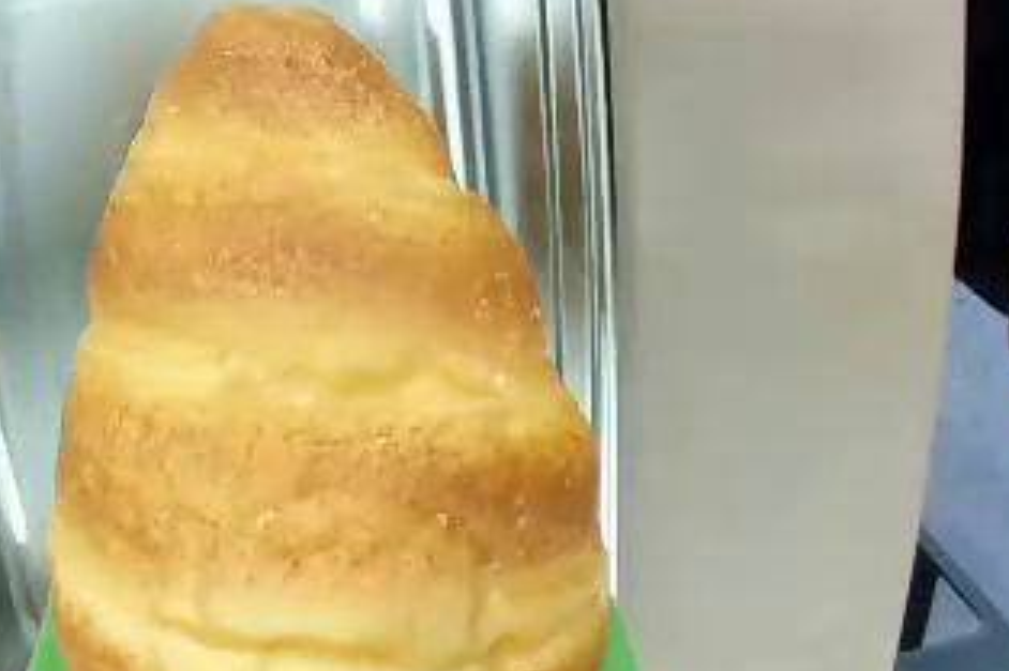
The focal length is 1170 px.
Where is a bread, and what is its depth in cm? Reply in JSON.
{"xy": [329, 563], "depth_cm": 10.0}
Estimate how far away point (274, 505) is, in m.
0.101
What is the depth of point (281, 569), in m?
0.100
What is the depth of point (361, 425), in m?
0.102
